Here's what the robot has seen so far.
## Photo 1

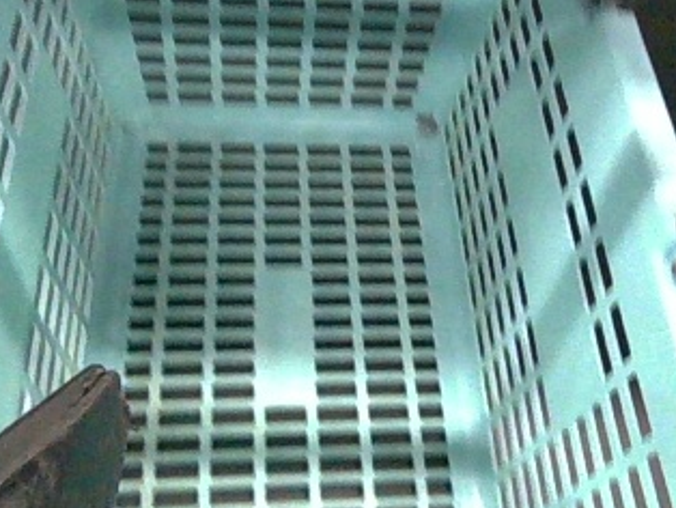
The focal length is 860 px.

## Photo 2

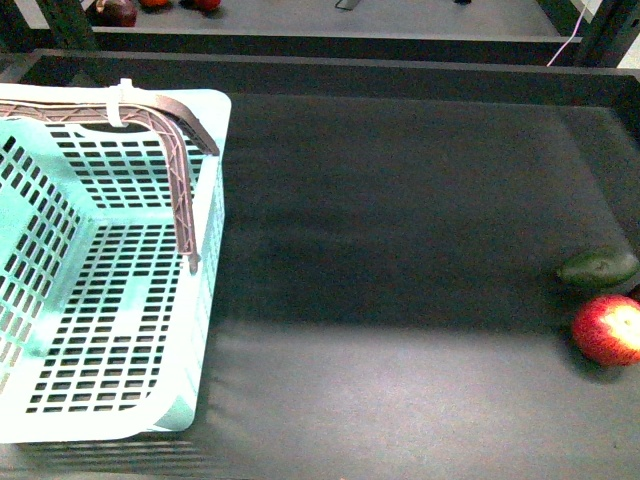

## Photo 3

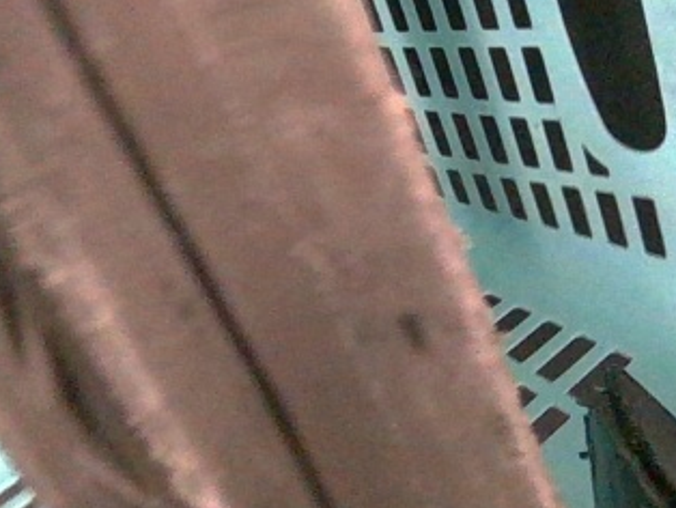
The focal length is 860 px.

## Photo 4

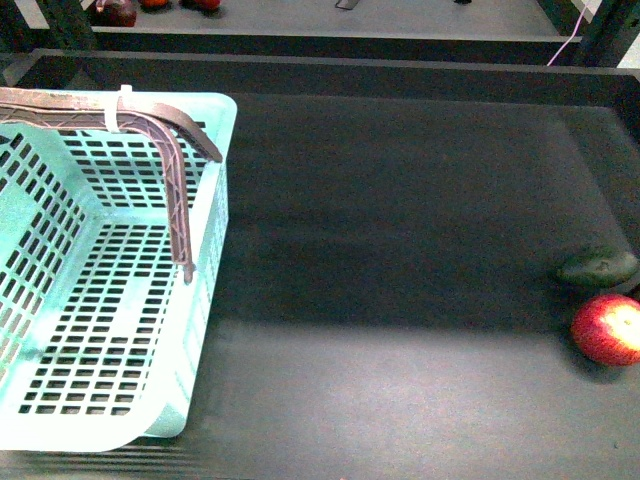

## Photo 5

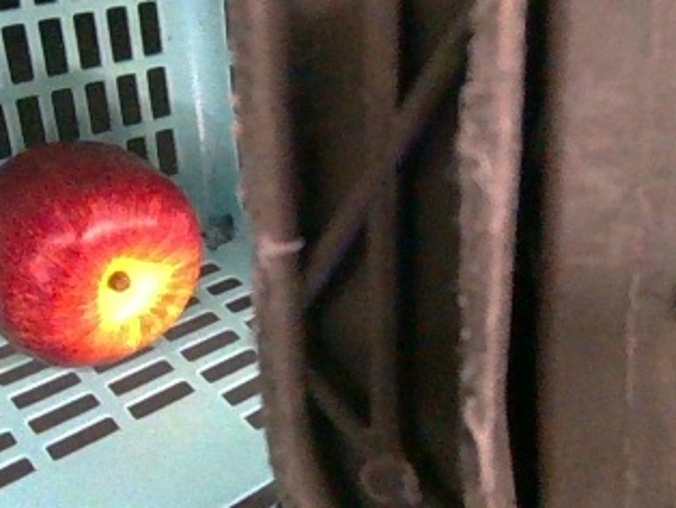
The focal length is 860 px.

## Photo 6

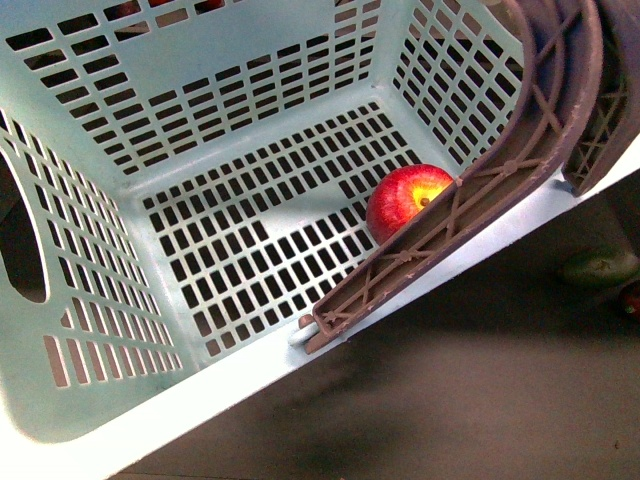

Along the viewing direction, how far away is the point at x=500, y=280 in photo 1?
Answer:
45.4 centimetres
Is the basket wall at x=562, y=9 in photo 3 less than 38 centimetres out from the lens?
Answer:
yes
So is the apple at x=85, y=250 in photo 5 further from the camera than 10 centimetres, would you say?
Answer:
yes
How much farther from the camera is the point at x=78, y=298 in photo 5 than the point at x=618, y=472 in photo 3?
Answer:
17.6 centimetres
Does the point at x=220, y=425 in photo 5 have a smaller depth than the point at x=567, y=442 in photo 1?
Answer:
yes
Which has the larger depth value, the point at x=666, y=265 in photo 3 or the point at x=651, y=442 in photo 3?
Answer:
the point at x=666, y=265 in photo 3
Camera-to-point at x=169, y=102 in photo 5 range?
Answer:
33.7 centimetres
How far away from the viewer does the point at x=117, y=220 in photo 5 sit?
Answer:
26.6 centimetres
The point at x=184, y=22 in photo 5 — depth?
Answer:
32.6 centimetres
